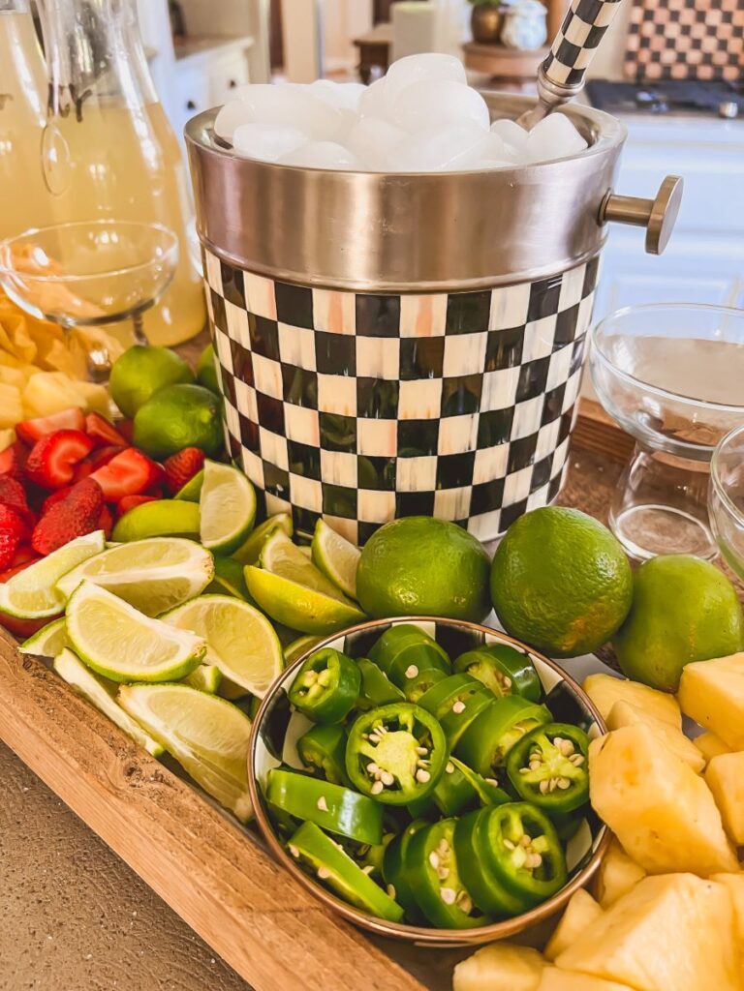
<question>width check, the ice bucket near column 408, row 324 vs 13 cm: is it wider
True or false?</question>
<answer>true</answer>
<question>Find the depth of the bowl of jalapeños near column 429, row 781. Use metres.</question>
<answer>0.409</answer>
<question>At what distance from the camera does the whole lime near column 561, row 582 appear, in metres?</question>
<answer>0.458</answer>
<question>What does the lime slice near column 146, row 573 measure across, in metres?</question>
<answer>0.031</answer>
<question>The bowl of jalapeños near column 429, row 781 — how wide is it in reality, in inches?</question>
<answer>5.1</answer>
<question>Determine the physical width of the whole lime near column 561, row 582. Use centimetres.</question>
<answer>5.4</answer>
